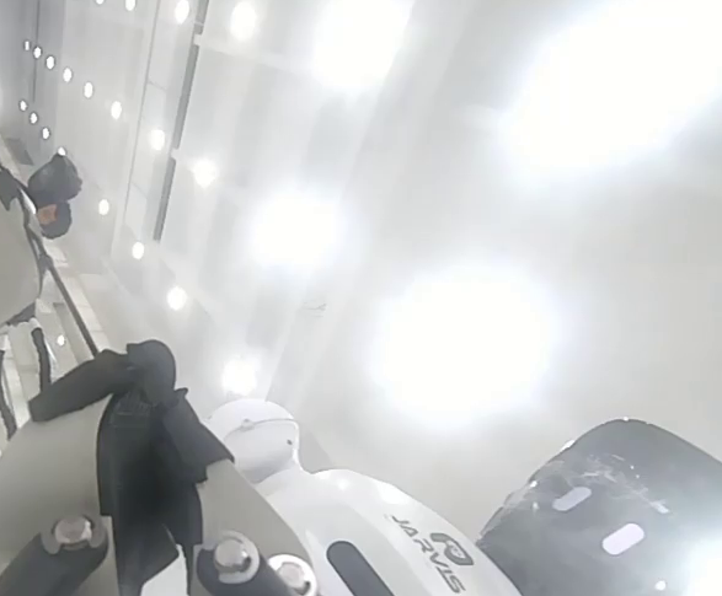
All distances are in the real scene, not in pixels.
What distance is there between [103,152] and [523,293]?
5158mm

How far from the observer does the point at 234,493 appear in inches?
3.94

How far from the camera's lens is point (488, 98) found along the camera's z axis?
172.40 inches

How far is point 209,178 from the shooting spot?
229.62 inches

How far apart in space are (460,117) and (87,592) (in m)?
4.60

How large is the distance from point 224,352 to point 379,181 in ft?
6.90

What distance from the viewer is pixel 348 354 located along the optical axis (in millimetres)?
4794

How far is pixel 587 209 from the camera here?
3902 millimetres

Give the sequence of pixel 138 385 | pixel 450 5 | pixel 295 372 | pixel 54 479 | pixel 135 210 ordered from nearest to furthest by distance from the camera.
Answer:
pixel 54 479 < pixel 138 385 < pixel 450 5 < pixel 295 372 < pixel 135 210

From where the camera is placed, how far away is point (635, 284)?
12.112 feet

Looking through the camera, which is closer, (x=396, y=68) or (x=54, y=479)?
(x=54, y=479)

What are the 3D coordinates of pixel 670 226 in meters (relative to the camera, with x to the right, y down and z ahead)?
(1.439, -0.280, 3.641)

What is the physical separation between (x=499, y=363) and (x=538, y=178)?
1.12 metres

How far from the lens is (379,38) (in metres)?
4.91

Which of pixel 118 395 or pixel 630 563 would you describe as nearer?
pixel 118 395

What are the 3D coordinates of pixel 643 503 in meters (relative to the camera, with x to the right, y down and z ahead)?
(0.242, 0.195, 0.588)

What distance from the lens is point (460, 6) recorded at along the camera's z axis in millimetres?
4587

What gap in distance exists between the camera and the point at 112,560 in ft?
0.26

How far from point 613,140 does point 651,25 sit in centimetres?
55.5

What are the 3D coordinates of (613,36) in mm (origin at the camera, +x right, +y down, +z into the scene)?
(1205, -1327, 3999)

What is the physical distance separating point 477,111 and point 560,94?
485 mm

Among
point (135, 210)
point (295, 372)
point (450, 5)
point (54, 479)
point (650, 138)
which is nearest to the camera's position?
point (54, 479)

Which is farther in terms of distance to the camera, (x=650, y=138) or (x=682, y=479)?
(x=650, y=138)
